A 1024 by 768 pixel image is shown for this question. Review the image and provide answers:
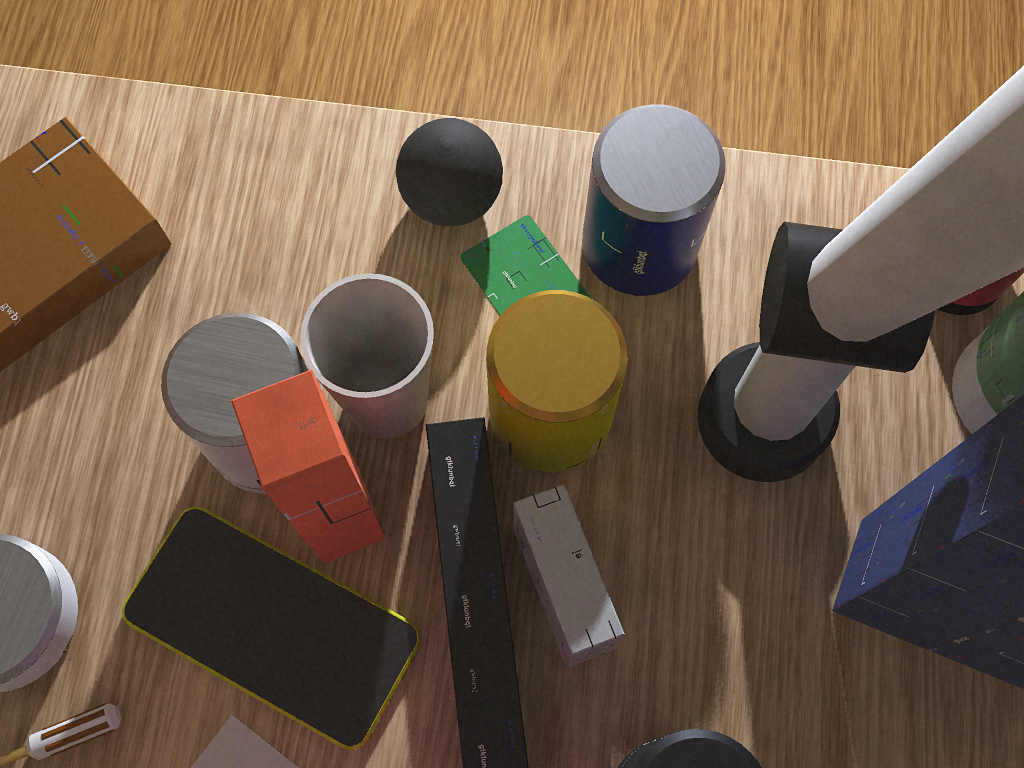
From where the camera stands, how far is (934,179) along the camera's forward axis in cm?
33.9

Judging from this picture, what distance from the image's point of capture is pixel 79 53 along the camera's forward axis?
5.358 ft

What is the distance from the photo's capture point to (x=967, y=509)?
1.610 ft

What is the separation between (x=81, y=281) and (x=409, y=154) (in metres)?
0.213

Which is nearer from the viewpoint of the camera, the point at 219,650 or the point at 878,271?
the point at 878,271

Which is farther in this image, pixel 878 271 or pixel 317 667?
pixel 317 667

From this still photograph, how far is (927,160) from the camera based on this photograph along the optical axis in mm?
353

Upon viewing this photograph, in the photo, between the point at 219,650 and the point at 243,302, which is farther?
the point at 243,302

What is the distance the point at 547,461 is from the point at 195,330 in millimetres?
209

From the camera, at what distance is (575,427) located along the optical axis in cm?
61.9

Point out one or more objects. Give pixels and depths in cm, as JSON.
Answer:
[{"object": "box", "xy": [308, 466], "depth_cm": 51.9}, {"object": "can", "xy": [650, 198], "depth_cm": 64.3}]

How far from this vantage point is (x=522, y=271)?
2.456ft

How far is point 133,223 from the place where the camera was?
721mm

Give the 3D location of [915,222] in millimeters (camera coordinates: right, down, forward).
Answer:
(123, -49, 361)

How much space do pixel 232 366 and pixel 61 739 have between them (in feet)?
0.749

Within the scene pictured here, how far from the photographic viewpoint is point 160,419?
2.353 feet

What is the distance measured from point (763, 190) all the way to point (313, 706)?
0.426 metres

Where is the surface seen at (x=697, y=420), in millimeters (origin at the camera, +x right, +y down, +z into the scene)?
(113, 22, 717)
